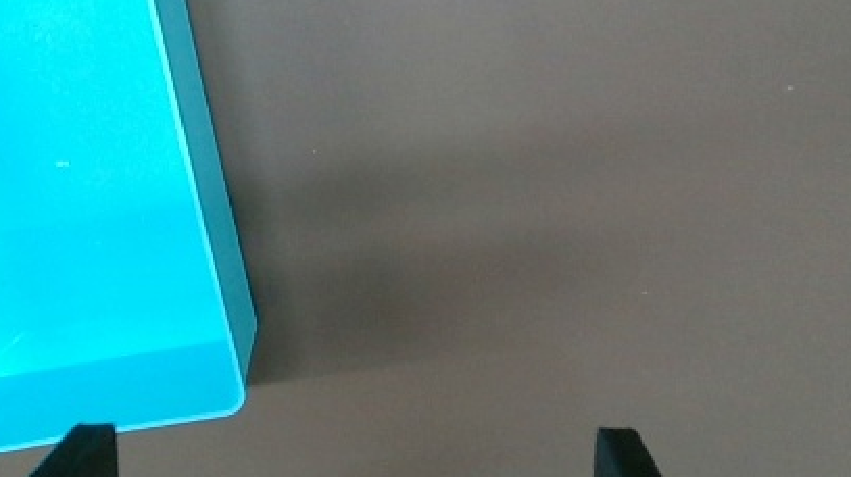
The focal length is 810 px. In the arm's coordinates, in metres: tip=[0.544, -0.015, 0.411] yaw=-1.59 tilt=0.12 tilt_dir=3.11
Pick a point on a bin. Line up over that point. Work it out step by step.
Bin: at (207, 171)
Spot straight below the gripper: (397, 104)
Gap right in the image ≈ -0.123 m
Gap up in the image ≈ -0.034 m
Image right, in the arm's axes = (cos(yaw), sin(yaw)) = (cos(-1.59), sin(-1.59)) = (-0.019, -1.000)
Image up, in the arm's axes = (-sin(yaw), cos(yaw)) = (1.000, -0.019)
Move = gap right * image right + gap up * image up = -0.123 * (-0.019, -1.000) + (-0.034) * (1.000, -0.019) = (-0.032, 0.124) m
Target = tip + move = (0.544, -0.015) + (-0.032, 0.124) = (0.512, 0.109) m
Distance to move = sqrt((-0.032)^2 + 0.124^2) = 0.128 m
Lined up to begin with (within 0.02 m)? 0.128 >= 0.02, so no
